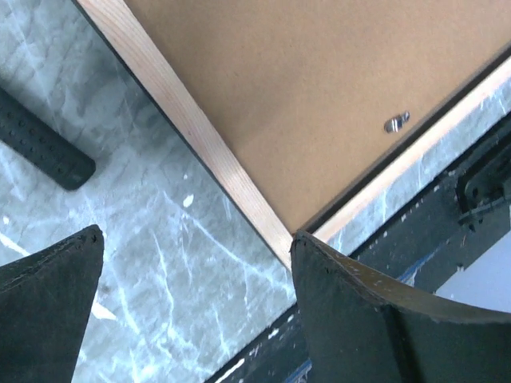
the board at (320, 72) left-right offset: Right 68 mm
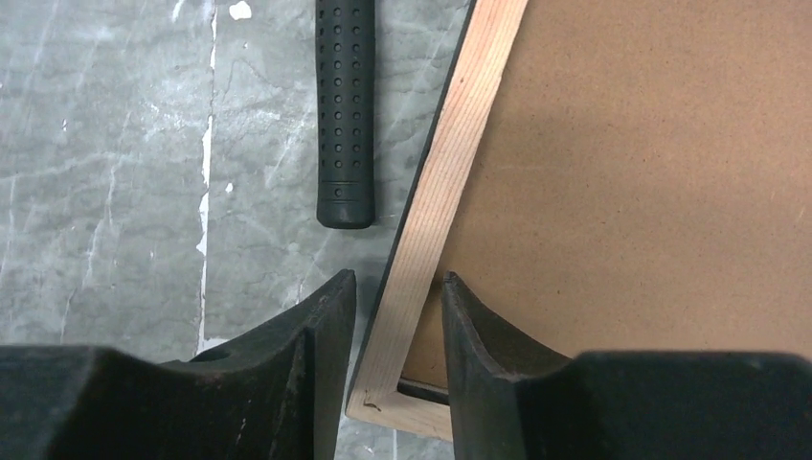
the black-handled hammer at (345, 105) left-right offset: Left 17 mm
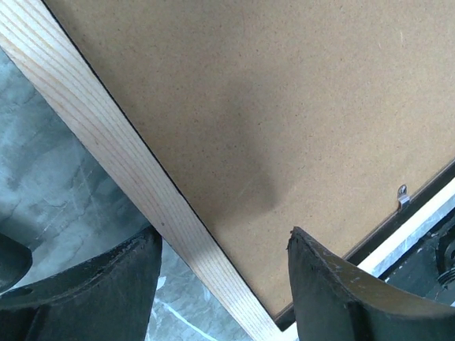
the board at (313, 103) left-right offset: Right 40 mm
